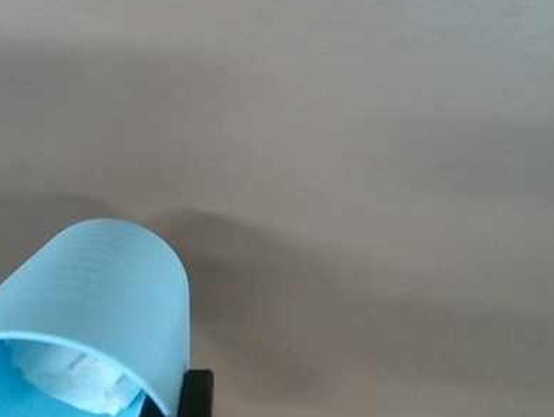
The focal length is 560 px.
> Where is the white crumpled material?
It is inside the blue cup-shaped object.
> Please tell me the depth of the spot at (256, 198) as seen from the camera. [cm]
Estimated at 23.1 cm.
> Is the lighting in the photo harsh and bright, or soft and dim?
Soft and dim
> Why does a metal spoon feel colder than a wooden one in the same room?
Metal conducts heat away from your hand faster than wood does.
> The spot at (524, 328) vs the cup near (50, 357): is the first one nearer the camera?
no
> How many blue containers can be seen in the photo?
Just one
